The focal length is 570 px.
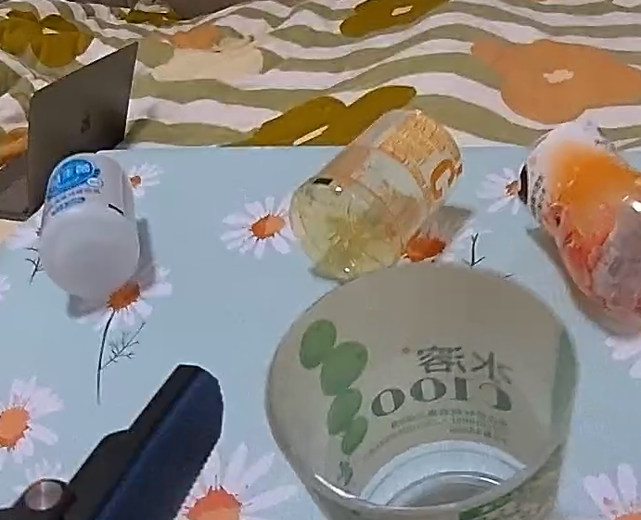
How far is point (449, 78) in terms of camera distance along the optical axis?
794 mm

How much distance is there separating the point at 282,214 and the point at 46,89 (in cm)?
55.9

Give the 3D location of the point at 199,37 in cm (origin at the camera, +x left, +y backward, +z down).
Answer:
(29.2, -120.7, -48.9)

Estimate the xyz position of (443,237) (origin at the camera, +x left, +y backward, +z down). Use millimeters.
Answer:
(-66, -303, -12)

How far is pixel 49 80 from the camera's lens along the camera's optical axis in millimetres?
1115

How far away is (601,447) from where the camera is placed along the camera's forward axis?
18.9 centimetres

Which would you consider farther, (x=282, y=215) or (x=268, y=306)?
(x=282, y=215)

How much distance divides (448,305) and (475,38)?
885 mm

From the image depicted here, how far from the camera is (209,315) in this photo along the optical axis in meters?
0.30

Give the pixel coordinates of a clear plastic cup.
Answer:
(424, 443)

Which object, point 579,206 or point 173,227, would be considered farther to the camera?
point 173,227

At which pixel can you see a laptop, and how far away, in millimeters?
(79,128), 853 millimeters

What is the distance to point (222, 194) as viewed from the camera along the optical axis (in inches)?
15.17

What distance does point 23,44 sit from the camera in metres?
1.11

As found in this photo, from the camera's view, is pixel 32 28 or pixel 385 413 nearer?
pixel 385 413

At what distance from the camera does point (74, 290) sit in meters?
0.31

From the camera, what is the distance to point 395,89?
0.82m

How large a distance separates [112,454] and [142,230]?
11.84 inches

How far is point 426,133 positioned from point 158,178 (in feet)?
0.74
